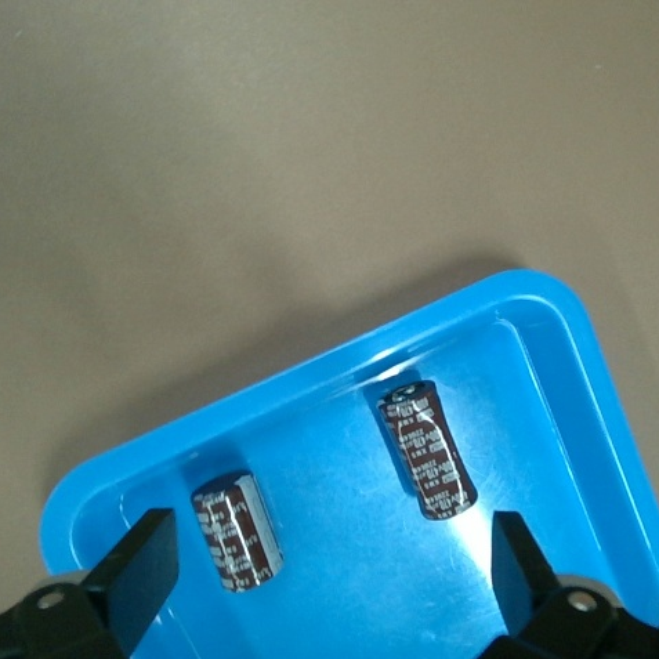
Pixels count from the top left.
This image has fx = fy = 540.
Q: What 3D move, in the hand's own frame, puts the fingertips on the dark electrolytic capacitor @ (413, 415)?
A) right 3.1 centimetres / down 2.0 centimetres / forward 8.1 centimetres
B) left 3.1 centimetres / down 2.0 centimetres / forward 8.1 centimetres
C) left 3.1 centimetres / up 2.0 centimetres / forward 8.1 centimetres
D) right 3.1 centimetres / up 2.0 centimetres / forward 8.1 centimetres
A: D) right 3.1 centimetres / up 2.0 centimetres / forward 8.1 centimetres
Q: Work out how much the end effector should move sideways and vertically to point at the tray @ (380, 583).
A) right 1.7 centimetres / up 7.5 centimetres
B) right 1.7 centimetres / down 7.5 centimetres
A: B) right 1.7 centimetres / down 7.5 centimetres
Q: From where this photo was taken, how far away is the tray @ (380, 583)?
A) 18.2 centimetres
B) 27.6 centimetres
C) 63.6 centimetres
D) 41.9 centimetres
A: B) 27.6 centimetres
